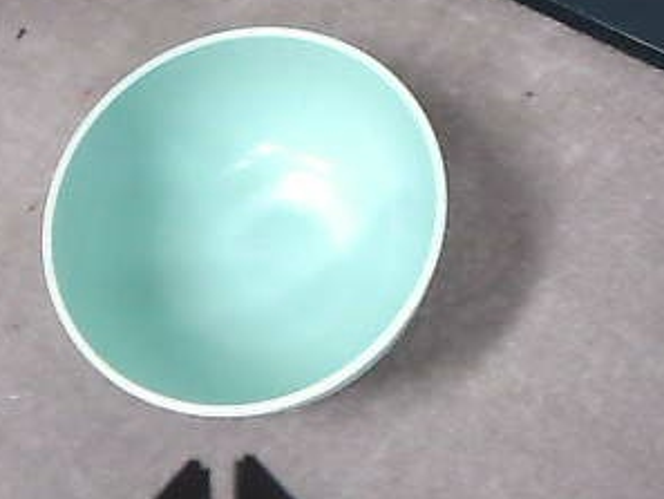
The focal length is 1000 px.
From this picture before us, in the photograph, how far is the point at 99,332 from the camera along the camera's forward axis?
291mm

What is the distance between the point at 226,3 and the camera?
381 mm

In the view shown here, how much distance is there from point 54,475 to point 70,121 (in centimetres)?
13.3

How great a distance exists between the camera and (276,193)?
0.346 m

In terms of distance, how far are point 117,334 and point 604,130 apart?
168 mm

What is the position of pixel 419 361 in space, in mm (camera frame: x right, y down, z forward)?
(27, 35, 322)

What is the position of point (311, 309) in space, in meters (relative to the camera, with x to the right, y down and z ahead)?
(-0.007, 0.020, 0.330)

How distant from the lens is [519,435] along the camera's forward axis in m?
0.309

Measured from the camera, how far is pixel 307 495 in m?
0.314

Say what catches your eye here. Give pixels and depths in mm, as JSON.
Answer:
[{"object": "bowl", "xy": [244, 220], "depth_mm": 344}]

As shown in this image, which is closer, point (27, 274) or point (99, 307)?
point (99, 307)

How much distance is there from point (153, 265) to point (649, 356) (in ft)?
0.511

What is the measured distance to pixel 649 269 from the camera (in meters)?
0.319

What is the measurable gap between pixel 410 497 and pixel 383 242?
3.11 inches

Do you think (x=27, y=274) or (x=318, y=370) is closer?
(x=318, y=370)

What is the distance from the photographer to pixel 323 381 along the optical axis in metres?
0.282

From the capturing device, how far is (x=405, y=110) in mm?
291

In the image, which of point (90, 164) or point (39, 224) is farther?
point (39, 224)
